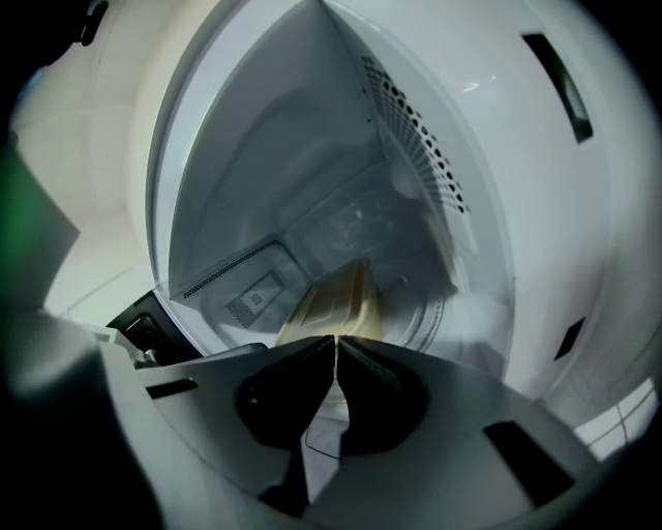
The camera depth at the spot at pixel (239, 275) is 25.9 cm.
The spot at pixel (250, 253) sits 28.1 cm from the camera.
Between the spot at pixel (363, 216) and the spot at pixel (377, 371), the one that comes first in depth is the spot at pixel (377, 371).
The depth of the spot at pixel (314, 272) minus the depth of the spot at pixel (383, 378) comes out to 32.5 cm.
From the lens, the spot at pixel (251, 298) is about 27.8 cm away.
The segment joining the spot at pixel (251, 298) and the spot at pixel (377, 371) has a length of 27.9 cm.
